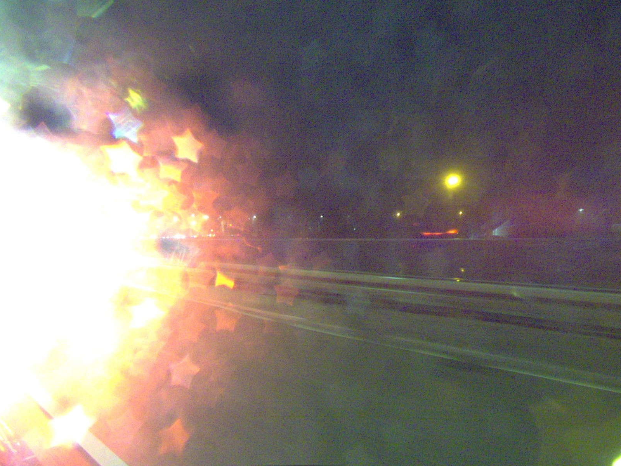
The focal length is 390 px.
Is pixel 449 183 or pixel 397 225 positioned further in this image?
pixel 449 183

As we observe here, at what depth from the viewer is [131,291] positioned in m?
8.38

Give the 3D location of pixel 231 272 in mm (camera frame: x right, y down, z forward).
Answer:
(-1781, 861, 8631)

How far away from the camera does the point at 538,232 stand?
7188mm

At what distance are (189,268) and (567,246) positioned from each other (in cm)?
825

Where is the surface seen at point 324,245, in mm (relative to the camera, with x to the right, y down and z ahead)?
(383, 326, 10701)

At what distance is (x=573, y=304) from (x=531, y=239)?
10.3ft

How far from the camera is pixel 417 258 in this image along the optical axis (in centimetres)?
884

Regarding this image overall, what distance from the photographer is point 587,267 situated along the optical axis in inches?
263

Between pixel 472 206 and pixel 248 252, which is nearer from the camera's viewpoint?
pixel 248 252

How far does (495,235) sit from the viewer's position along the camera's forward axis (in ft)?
25.3

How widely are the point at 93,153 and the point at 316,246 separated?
8163mm

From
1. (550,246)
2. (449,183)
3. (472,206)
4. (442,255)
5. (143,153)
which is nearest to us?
(143,153)

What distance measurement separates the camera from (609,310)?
417 centimetres

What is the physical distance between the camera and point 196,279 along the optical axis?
1145cm

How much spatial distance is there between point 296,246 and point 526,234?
609 cm

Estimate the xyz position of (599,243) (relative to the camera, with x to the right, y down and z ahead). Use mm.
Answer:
(4871, 174, 6623)

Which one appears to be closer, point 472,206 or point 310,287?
point 310,287

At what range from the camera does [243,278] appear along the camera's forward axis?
8.32 meters

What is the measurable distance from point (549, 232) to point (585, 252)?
2.07ft

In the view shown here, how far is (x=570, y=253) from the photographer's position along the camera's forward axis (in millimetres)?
6924

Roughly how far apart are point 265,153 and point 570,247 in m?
6.58

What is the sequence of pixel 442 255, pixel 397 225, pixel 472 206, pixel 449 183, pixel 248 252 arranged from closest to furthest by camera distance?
pixel 442 255
pixel 248 252
pixel 397 225
pixel 449 183
pixel 472 206
